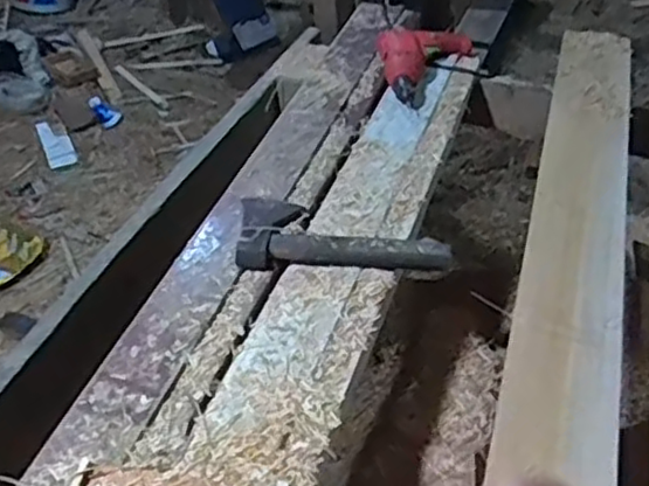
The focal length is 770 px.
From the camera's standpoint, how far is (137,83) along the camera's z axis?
100.56 inches

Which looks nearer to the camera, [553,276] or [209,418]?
[209,418]

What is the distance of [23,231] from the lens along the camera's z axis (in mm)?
1979

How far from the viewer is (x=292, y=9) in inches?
111.49

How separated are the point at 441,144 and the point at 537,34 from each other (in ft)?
5.11

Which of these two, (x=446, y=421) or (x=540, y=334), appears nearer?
(x=540, y=334)

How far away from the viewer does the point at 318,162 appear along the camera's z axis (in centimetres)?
113.6

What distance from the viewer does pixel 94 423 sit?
0.79 metres

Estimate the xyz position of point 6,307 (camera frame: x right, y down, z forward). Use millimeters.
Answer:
(-748, 153, 1808)

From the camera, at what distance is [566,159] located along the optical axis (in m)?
1.05

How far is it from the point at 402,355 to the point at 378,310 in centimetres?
42.2

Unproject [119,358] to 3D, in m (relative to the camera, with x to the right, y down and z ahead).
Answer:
(-0.229, 0.129, 0.860)

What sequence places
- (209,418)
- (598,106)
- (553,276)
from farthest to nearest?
(598,106)
(553,276)
(209,418)

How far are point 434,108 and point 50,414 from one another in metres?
0.76

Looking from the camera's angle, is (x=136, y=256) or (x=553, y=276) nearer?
(x=553, y=276)

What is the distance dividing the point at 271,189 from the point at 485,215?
94.8 cm

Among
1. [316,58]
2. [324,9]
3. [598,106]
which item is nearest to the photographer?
[598,106]

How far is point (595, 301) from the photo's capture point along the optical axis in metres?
0.85

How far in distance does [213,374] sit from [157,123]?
165.7 cm

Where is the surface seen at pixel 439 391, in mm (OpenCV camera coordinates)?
(160, 208, 1074)

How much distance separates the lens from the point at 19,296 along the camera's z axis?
183.6cm

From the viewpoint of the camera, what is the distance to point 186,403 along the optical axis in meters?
0.82

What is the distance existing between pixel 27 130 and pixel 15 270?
59.7 centimetres
